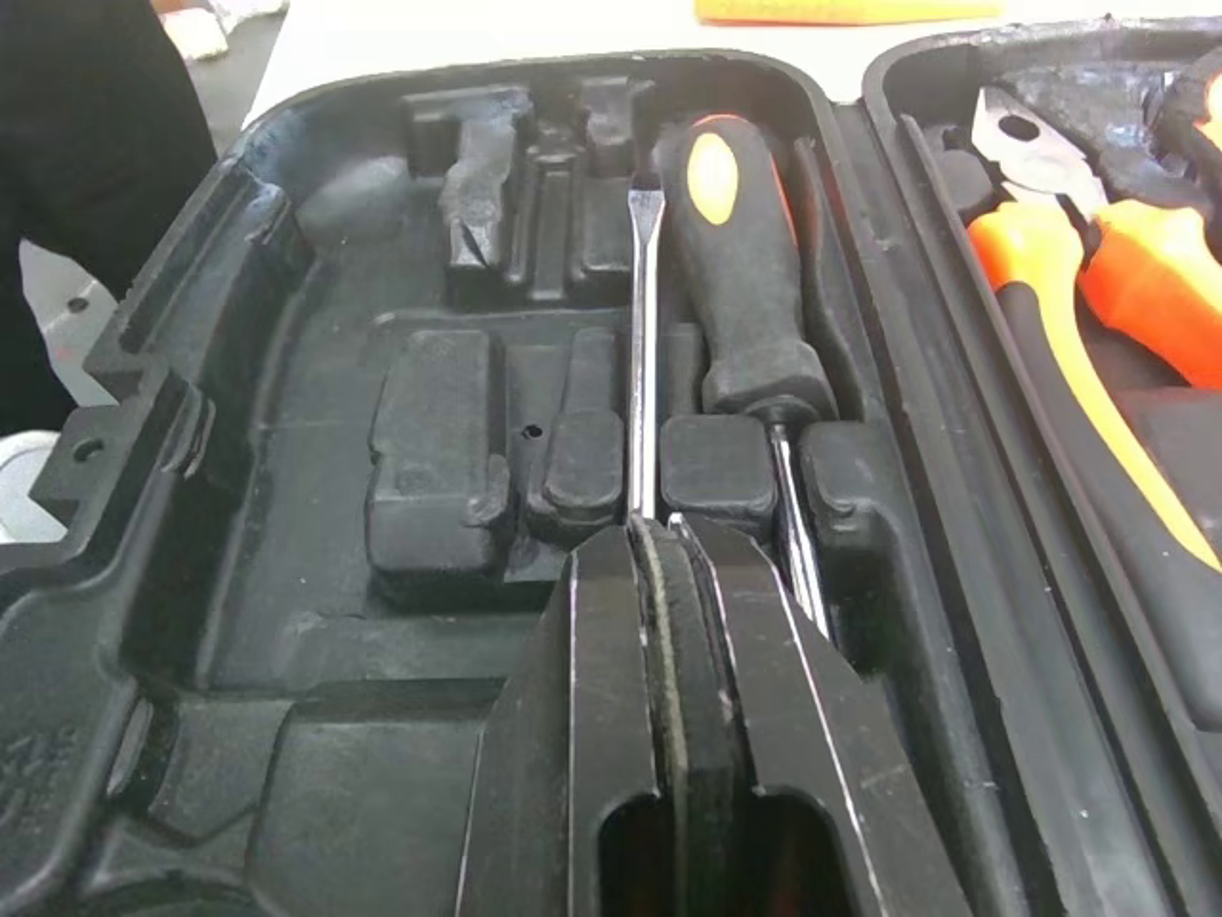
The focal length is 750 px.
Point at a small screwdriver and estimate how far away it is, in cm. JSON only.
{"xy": [732, 220], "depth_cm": 15.3}
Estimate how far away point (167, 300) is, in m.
0.15
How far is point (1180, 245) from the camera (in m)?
0.14
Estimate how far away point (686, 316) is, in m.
0.15
